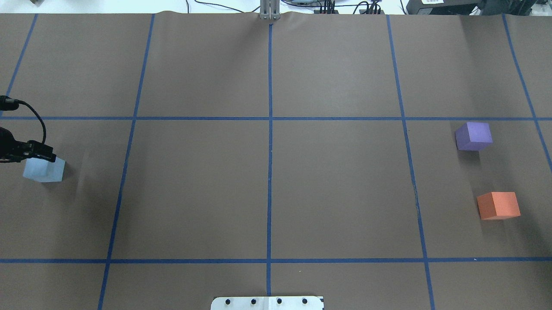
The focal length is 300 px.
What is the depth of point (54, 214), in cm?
79.1
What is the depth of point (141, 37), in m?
0.999
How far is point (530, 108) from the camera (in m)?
0.924
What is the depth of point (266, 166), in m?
0.850
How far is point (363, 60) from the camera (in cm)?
98.0
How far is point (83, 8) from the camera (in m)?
1.174
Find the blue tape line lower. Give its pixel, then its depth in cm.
(1, 260), 74.3 cm
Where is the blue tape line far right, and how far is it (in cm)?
(539, 132), 89.4 cm
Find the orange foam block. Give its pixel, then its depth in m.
(492, 206), 0.754 m
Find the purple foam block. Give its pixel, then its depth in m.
(472, 136), 0.822 m
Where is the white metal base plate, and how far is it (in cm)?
(270, 303), 71.0 cm
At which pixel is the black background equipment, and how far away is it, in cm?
(486, 7), 114.3 cm
